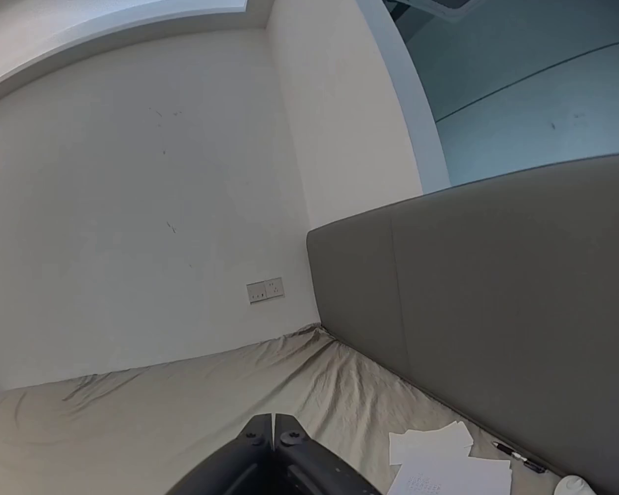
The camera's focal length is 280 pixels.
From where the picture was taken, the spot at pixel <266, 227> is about 1.372m away.
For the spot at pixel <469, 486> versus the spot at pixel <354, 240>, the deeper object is the spot at pixel <354, 240>.
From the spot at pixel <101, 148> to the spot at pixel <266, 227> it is 0.978m.
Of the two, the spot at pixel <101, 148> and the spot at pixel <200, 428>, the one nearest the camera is the spot at pixel <200, 428>.
